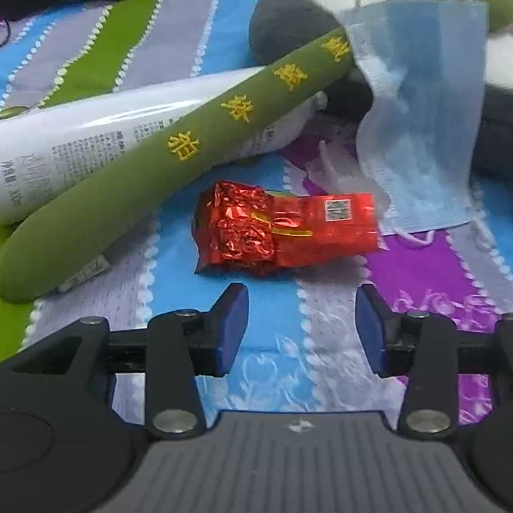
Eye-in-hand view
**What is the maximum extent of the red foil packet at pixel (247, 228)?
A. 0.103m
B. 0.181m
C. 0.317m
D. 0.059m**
A. 0.103m

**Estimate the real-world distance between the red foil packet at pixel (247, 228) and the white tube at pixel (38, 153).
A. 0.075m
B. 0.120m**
B. 0.120m

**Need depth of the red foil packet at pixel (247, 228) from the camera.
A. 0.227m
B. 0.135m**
A. 0.227m

